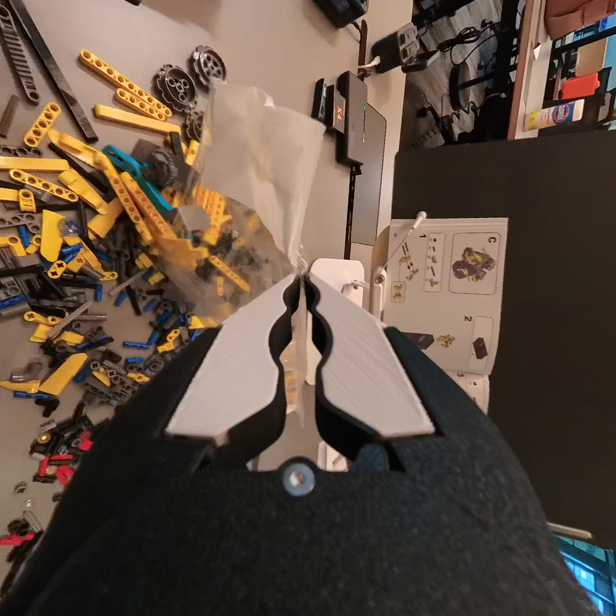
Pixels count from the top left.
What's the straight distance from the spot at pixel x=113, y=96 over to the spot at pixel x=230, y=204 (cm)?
I get 17.8 centimetres.
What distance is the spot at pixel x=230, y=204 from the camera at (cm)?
18.3 centimetres from the camera.
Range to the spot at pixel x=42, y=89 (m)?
Approximately 0.210 metres.
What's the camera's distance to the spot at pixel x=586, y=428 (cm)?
Roughly 31.4 centimetres from the viewpoint.
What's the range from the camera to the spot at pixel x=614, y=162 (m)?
Maybe 0.274 metres.
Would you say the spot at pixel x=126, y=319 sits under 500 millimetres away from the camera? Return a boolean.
true
